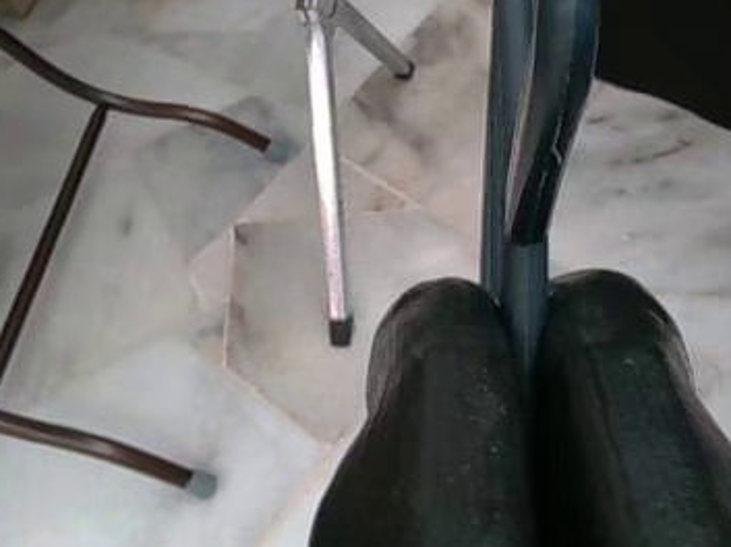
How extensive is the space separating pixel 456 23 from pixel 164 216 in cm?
50.4

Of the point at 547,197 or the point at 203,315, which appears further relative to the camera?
the point at 203,315

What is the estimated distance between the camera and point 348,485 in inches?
2.73

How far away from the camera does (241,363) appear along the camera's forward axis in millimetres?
942

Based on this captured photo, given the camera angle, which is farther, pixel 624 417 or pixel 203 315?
pixel 203 315

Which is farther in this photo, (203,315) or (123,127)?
(123,127)

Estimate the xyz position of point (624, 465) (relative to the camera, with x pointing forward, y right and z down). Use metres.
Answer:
(0.062, 0.020, 0.015)

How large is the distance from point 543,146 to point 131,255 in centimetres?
102.1

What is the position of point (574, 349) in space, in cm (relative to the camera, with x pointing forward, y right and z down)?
(7.5, 1.9, 0.7)

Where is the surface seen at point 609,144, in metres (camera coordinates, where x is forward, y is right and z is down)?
(1.040, 0.313, -0.165)

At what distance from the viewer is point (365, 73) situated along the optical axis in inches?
46.71

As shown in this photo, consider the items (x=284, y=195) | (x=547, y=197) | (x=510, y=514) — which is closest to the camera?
(x=510, y=514)

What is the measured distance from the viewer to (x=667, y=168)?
0.999 meters

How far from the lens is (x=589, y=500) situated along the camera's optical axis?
2.48 inches

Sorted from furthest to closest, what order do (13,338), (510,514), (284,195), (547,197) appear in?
(284,195), (13,338), (547,197), (510,514)

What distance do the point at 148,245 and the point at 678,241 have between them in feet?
2.091

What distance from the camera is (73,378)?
3.162 feet

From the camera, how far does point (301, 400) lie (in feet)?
2.963

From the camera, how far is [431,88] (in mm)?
1150

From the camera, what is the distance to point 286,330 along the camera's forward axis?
957 mm

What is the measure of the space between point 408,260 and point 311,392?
19.6 cm

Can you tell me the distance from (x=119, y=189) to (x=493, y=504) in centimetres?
111.9

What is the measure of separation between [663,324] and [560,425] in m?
0.016
